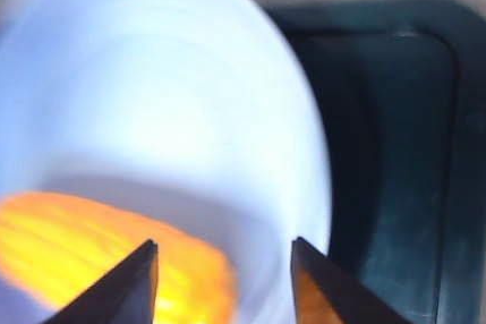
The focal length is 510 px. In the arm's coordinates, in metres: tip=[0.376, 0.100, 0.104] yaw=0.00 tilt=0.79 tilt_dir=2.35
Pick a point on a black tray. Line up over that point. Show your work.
Black tray: at (403, 71)
Spot straight below the gripper: (338, 243)
Error right in the image ≈ 0.027 m
Error up in the image ≈ 0.058 m
Image right, in the arm's axes = (cos(yaw), sin(yaw)) = (cos(0.00), sin(0.00)) = (1.000, 0.000)
Image up, in the arm's axes = (-sin(yaw), cos(yaw)) = (0.000, 1.000)
Move = error right · image right + error up · image up = 0.027 · (1.000, 0.000) + 0.058 · (0.000, 1.000) = (0.027, 0.058) m
Target = tip + move = (0.376, 0.100) + (0.027, 0.058) = (0.403, 0.158) m
Length of the move = √(0.027² + 0.058²) = 0.064 m
Lined up before the move (within 0.02 m)? 0.064 ≥ 0.02, so no
